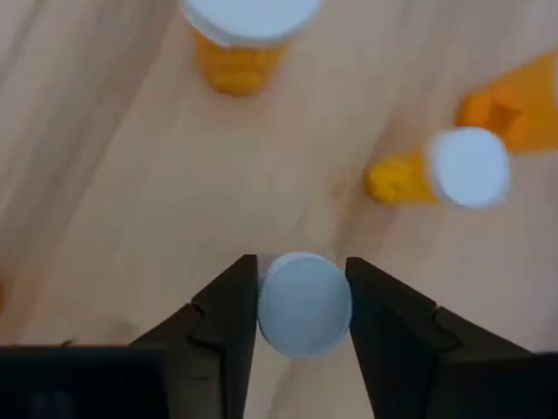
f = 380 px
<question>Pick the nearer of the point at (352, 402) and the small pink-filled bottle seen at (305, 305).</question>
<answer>The small pink-filled bottle seen at (305, 305)</answer>
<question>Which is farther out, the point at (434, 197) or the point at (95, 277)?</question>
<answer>The point at (95, 277)</answer>
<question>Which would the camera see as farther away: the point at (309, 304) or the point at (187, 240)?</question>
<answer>The point at (187, 240)</answer>
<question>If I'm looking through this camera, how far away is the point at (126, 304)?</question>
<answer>6.4 inches</answer>
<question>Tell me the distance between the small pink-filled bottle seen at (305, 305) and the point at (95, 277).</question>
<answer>4.2 inches</answer>
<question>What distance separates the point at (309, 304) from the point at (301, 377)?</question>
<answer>3.7 inches</answer>
